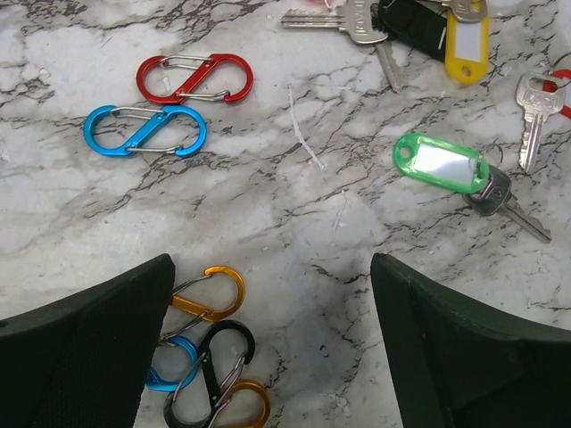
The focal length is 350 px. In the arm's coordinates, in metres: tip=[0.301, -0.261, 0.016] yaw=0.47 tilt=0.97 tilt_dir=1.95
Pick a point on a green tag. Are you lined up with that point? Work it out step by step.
Green tag: at (434, 160)
Going straight down, the gripper lands at: (270, 261)
Gap right in the image ≈ 0.080 m
Gap up in the image ≈ 0.048 m
Image right, in the arm's axes = (cos(yaw), sin(yaw)) = (cos(0.47), sin(0.47)) = (0.892, 0.453)
Image up, in the arm's axes = (-sin(yaw), cos(yaw)) = (-0.453, 0.892)
Move = gap right * image right + gap up * image up = 0.080 * (0.892, 0.453) + 0.048 * (-0.453, 0.892) = (0.050, 0.079) m
Goal = tip + move = (0.301, -0.261) + (0.050, 0.079) = (0.351, -0.182) m
Distance to move = sqrt(0.050^2 + 0.079^2) = 0.093 m
Lined up (within 0.02 m)? 0.093 >= 0.02, so no
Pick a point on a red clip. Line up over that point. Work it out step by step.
Red clip: at (215, 60)
Going straight down, the gripper lands at: (270, 261)
Gap right in the image ≈ -0.025 m
Gap up in the image ≈ 0.090 m
Image right, in the arm's axes = (cos(yaw), sin(yaw)) = (cos(0.47), sin(0.47)) = (0.892, 0.453)
Image up, in the arm's axes = (-sin(yaw), cos(yaw)) = (-0.453, 0.892)
Move = gap right * image right + gap up * image up = -0.025 * (0.892, 0.453) + 0.090 * (-0.453, 0.892) = (-0.063, 0.069) m
Goal = tip + move = (0.301, -0.261) + (-0.063, 0.069) = (0.238, -0.192) m
Distance to move = sqrt((-0.063)^2 + 0.069^2) = 0.093 m
Lined up before moving (within 0.02 m)? 0.093 >= 0.02, so no
